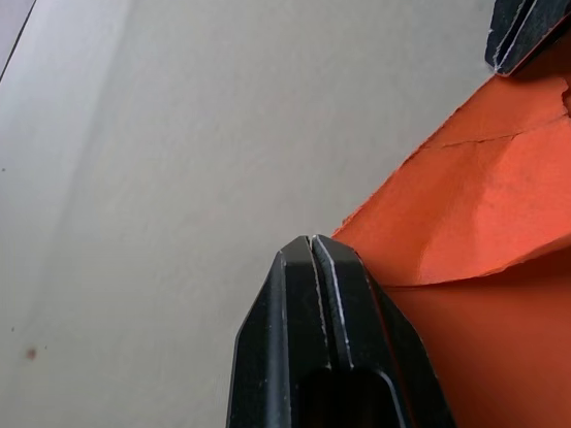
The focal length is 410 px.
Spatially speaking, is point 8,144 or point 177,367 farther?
point 8,144

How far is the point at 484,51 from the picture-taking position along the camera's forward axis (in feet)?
0.390

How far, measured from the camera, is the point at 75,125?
0.485ft

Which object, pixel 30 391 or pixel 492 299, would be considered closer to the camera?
pixel 492 299

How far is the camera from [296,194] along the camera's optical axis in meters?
0.115

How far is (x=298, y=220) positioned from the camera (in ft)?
0.365

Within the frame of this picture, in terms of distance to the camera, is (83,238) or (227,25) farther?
(227,25)

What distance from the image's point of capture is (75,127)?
147mm

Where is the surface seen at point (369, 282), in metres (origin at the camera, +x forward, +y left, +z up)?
(0.073, -0.015, -0.012)

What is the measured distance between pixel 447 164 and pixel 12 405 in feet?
0.441

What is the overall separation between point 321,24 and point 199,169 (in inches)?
2.55

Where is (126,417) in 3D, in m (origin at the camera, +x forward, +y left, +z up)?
(0.101, 0.040, -0.052)

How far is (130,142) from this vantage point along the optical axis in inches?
5.44

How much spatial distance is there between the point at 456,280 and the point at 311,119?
2.47 inches

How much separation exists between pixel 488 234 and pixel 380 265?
2.5 centimetres

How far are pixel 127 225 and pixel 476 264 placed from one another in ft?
0.320

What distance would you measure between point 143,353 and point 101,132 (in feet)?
0.262

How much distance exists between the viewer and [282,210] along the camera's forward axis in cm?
11.4

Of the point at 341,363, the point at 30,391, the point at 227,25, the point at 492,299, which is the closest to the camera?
the point at 341,363

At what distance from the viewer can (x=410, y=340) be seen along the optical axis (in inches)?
2.57

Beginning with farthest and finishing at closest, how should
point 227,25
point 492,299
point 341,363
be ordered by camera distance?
point 227,25 → point 492,299 → point 341,363

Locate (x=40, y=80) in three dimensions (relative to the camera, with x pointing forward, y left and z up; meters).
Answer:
(0.163, 0.099, 0.054)

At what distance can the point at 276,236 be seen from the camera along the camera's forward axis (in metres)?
0.111
